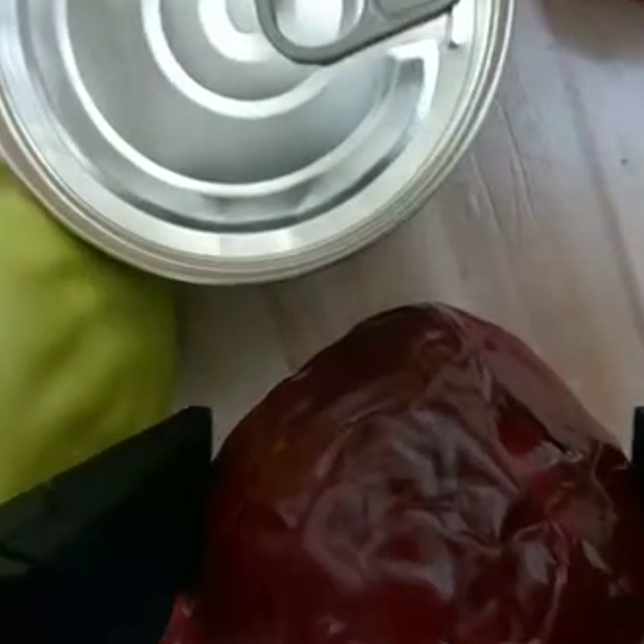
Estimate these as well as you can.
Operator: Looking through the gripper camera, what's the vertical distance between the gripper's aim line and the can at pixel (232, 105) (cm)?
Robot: up by 5.3
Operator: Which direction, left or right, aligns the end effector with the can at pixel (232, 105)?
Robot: left
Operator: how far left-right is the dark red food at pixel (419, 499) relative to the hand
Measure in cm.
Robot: left by 0.4
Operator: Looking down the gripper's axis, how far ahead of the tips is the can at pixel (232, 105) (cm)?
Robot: 1.2
